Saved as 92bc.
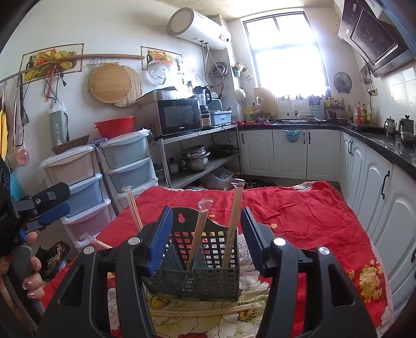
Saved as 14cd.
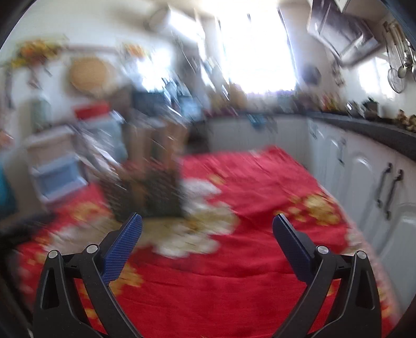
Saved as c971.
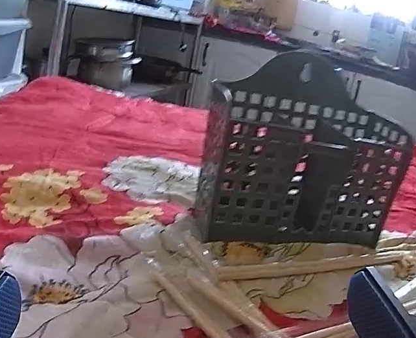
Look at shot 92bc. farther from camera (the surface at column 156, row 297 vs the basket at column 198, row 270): the surface at column 156, row 297
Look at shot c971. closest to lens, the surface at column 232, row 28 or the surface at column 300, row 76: the surface at column 300, row 76
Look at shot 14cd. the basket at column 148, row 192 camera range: 284 millimeters
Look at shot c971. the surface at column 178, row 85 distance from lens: 1980 millimeters
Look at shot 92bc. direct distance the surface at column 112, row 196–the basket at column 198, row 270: 889 millimeters
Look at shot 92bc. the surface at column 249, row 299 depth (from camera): 200 millimeters
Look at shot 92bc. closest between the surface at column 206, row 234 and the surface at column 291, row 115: the surface at column 206, row 234
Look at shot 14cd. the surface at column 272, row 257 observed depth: 184 millimeters
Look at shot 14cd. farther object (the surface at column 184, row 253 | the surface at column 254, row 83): the surface at column 254, row 83
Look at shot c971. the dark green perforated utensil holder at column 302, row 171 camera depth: 320 millimeters
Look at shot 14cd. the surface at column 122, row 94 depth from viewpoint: 1060 millimeters
